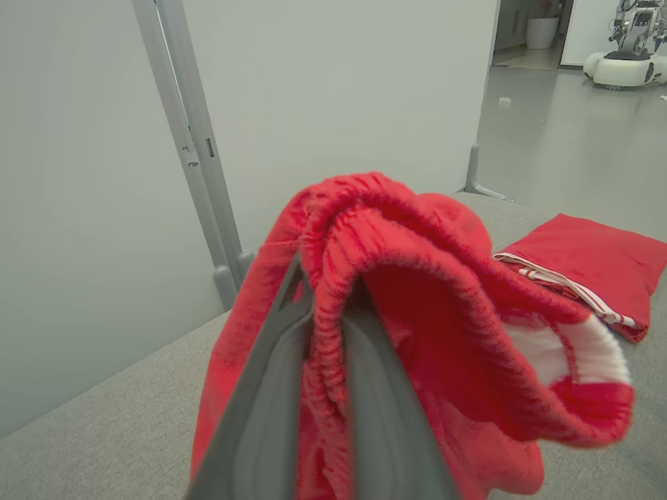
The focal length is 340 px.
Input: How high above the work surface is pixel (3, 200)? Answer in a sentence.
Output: Measured up from the work surface, pixel (3, 200) is at 5.2 in.
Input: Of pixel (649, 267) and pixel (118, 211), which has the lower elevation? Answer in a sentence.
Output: The one that's lower is pixel (649, 267).
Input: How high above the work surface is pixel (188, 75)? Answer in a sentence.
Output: Relative to the work surface, the height of pixel (188, 75) is 9.6 in.
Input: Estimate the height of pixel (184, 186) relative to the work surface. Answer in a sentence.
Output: Measured up from the work surface, pixel (184, 186) is at 2.6 in.
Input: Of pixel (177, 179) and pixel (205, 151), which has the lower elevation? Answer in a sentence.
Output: Of pixel (177, 179) and pixel (205, 151), pixel (177, 179) is lower.
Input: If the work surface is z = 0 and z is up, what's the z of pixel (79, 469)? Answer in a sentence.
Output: Measured up from the work surface, pixel (79, 469) is at 0.0 in.
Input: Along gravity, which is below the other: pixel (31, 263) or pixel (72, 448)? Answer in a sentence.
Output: The one that's lower is pixel (72, 448).
